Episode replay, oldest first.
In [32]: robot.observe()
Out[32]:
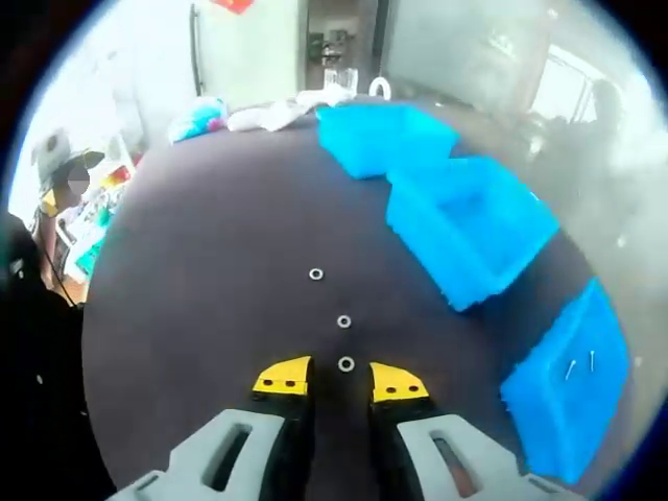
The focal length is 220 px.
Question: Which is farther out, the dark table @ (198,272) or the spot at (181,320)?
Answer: The dark table @ (198,272).

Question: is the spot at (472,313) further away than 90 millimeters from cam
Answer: Yes.

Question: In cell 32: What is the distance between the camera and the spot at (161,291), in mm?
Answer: 139 millimeters.

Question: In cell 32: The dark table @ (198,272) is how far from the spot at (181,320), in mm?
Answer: 44 millimeters.

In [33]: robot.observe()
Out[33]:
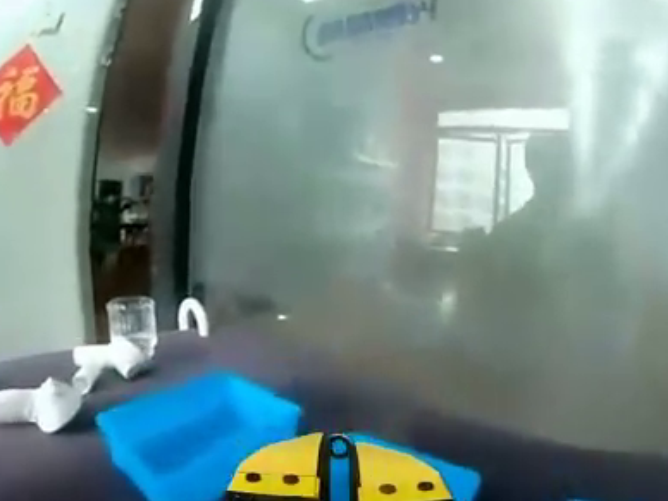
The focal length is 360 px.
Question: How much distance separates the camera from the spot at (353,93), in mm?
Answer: 480 millimeters.

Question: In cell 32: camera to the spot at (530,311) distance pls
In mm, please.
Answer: 150 millimeters.

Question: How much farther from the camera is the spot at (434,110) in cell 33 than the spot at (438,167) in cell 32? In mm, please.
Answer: 234 millimeters.

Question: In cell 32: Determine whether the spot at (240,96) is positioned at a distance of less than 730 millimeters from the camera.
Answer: No.

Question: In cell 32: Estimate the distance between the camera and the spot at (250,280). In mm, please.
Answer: 154 millimeters.

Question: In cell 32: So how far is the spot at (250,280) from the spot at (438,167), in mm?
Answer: 186 millimeters.

